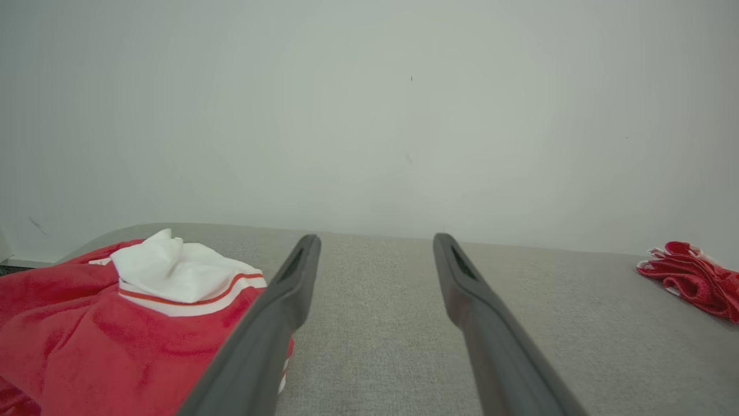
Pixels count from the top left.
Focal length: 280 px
[request] Compute the depth difference, the spot at <293, 30> minus the spot at <415, 360>. (Unit: millimetres) Tell me briefly.
[reply] The gap is 297 mm.
[request] I want to know how far the spot at <525, 231> is from the camera. (Unit: millimetres) Tell me briefly.
[reply] Close to 760 mm.
[request] If you measured straight from the spot at <156, 97> to the spot at <432, 47> with a ruler, what would you get in millimetres? Tell me briefly.
[reply] That's roughly 568 mm.
[request] What distance separates the spot at <659, 88> from the camera in millimetres? Tell me briefly.
[reply] Roughly 642 mm from the viewpoint.
[request] Tell me how far into the scene the spot at <432, 47> sits, measured from the camera. (Unit: millimetres) Tell me briefly.
[reply] Around 568 mm.
[request] How far away does the spot at <346, 147> sit from the point where this was shot in millimetres? Tell me briefly.
[reply] The depth is 626 mm.
[request] What's the distance from my viewpoint to the spot at <156, 97> in millimetres? Tell me briefly.
[reply] 553 mm.
[request] The spot at <293, 30> to the spot at <415, 360>, how far in millimetres? Tell me briefly.
[reply] ~593 mm
